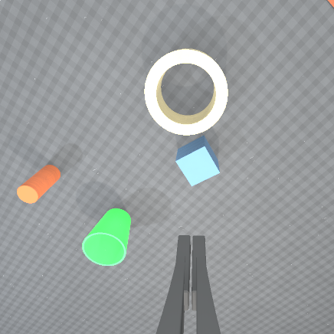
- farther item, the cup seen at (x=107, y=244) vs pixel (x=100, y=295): pixel (x=100, y=295)
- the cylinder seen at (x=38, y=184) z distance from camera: 403 mm
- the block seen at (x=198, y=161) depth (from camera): 369 mm
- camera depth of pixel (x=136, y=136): 414 mm
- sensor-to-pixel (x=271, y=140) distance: 392 mm
